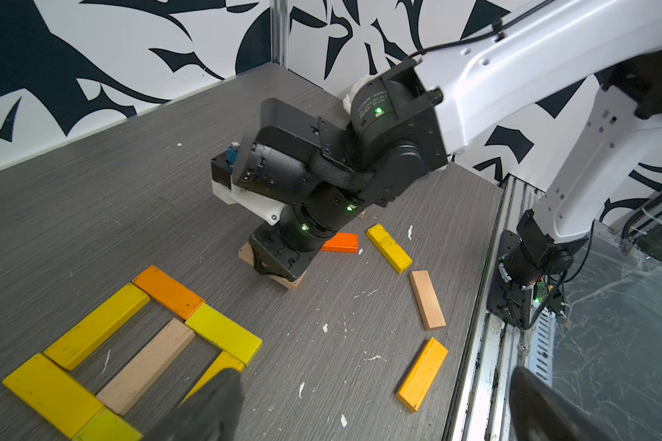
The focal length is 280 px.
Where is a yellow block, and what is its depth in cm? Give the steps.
Pixel: (69, 350)
Endpoints: (88, 315), (108, 338)
Apparent span = √((108 − 88)² + (338 − 315)²) = 30 px
Actual span ≈ 3.3 cm
Depth = focal length × actual span ÷ apparent span = 280 × 3.3 ÷ 30 = 30.8 cm
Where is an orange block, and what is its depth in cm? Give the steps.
Pixel: (166, 290)
Endpoints: (142, 273), (195, 310)
Apparent span = √((195 − 142)² + (310 − 273)²) = 65 px
Actual span ≈ 8.6 cm
Depth = focal length × actual span ÷ apparent span = 280 × 8.6 ÷ 65 = 37.0 cm
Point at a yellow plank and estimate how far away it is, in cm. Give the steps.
Pixel: (224, 333)
Endpoints: (193, 313), (255, 353)
Apparent span = √((255 − 193)² + (353 − 313)²) = 74 px
Actual span ≈ 9.1 cm
Depth = focal length × actual span ÷ apparent span = 280 × 9.1 ÷ 74 = 34.4 cm
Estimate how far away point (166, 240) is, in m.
0.404
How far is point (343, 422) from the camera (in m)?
0.327
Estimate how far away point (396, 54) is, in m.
0.703
